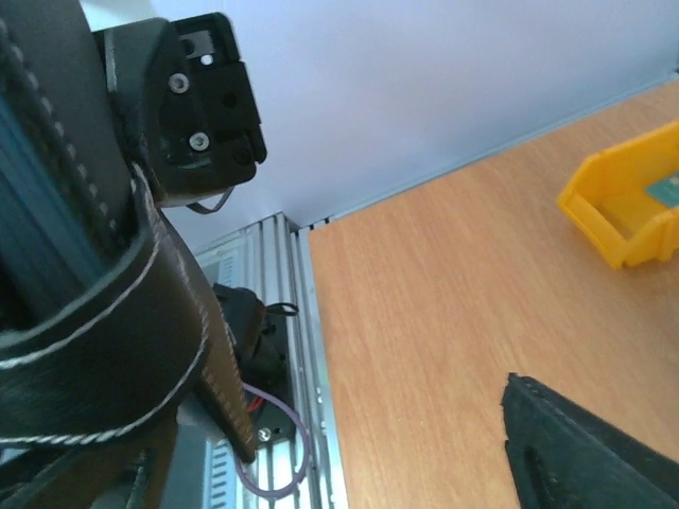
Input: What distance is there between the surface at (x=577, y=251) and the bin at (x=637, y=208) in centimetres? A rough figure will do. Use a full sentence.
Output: A straight line from the surface at (x=577, y=251) to the bin at (x=637, y=208) would be 9 cm long.
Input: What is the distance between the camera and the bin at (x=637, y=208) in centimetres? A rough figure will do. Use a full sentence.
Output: The bin at (x=637, y=208) appears at a camera distance of 50 cm.
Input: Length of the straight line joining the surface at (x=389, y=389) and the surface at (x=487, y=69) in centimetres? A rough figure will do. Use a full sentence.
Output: The surface at (x=389, y=389) and the surface at (x=487, y=69) are 50 cm apart.
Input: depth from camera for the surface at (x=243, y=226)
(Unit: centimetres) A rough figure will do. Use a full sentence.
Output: The surface at (x=243, y=226) has a depth from the camera of 78 cm.
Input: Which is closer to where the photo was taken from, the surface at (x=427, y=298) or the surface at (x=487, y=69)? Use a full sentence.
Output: Between the surface at (x=487, y=69) and the surface at (x=427, y=298), the nearer to the camera turns out to be the surface at (x=427, y=298).
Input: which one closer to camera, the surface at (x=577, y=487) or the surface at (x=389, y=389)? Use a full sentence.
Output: Of the two, the surface at (x=577, y=487) and the surface at (x=389, y=389), the one nearest the camera is the surface at (x=577, y=487).
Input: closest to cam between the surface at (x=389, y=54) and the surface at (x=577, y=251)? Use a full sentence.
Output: Of the surface at (x=389, y=54) and the surface at (x=577, y=251), the camera is closer to the surface at (x=577, y=251).
